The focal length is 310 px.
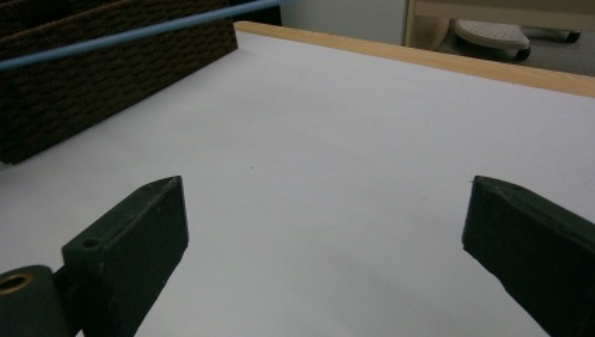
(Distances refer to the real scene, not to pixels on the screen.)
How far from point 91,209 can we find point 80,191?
38mm

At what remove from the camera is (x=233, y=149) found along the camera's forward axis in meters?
0.335

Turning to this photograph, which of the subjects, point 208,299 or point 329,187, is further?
point 329,187

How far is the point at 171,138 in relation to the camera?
1.202ft

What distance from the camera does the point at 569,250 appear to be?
0.211 feet

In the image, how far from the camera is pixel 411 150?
11.72 inches

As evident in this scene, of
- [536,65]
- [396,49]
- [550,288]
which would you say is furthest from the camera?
[536,65]

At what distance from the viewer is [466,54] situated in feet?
5.342

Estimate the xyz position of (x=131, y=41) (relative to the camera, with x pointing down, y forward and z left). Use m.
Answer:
(-0.169, 0.404, 0.221)

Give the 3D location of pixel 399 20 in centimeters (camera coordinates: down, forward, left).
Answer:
(-67.1, 137.8, -46.4)

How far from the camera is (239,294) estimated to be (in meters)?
0.214

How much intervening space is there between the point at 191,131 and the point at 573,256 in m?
0.365

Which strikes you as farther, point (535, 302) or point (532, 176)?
point (532, 176)

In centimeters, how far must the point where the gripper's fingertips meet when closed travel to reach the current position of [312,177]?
17.6

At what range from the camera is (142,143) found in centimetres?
36.5

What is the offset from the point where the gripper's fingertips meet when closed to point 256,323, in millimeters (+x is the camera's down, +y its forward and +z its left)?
(95, 86, 36)

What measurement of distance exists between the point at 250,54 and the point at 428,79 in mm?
293

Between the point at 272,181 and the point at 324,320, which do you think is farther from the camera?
the point at 272,181

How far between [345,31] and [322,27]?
14.3cm

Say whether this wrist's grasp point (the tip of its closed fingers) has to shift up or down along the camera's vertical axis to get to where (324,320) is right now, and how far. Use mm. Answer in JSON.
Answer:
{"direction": "down", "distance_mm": 91}

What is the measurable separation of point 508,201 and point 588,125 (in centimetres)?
31.5

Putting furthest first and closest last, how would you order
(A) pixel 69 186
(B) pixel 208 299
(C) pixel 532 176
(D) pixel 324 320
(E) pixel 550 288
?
(A) pixel 69 186 > (C) pixel 532 176 > (B) pixel 208 299 > (D) pixel 324 320 > (E) pixel 550 288

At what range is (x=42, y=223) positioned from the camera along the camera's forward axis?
11.33 inches

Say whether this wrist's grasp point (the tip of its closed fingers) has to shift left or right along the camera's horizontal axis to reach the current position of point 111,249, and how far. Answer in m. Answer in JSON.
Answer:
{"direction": "left", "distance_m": 0.046}

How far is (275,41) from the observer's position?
1.795ft

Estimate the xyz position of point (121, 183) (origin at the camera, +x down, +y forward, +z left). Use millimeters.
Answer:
(16, 317, 183)

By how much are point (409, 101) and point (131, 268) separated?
13.83 inches
